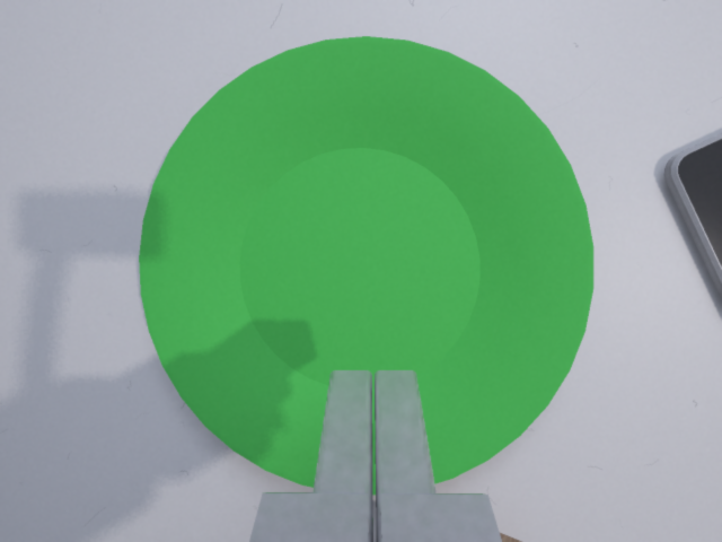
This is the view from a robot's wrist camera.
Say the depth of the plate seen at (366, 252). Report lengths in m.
0.207 m

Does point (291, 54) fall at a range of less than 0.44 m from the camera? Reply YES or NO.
YES

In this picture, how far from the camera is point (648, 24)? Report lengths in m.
0.190 m

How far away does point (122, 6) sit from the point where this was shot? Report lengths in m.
0.219 m

